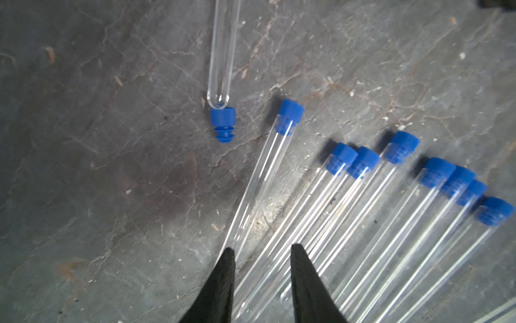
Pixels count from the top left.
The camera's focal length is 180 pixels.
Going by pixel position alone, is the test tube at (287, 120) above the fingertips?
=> yes
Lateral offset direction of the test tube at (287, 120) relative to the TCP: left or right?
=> right
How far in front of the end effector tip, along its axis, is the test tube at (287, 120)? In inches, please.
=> 2.1 in
